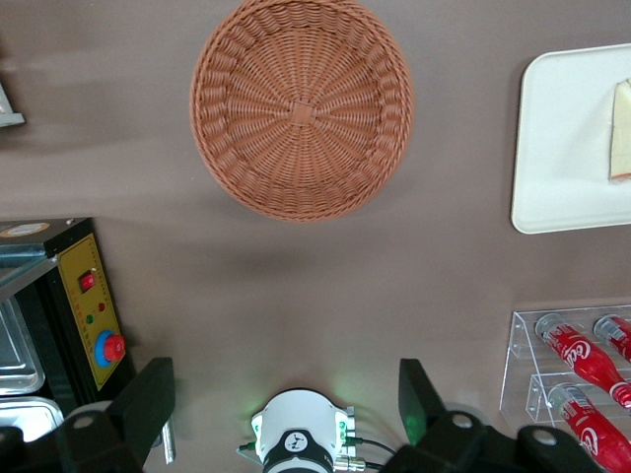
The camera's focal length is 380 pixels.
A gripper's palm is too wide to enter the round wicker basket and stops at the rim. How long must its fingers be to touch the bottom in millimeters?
47 mm

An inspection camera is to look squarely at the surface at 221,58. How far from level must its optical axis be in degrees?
31 degrees

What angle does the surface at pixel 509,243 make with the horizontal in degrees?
0 degrees

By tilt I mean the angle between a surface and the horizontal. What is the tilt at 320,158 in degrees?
1 degree

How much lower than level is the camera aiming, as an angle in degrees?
70 degrees

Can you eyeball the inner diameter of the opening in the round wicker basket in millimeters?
274 mm

